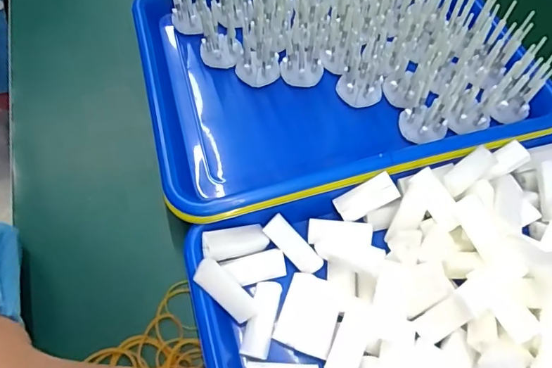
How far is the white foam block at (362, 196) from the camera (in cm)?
32.6
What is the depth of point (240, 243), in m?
0.302
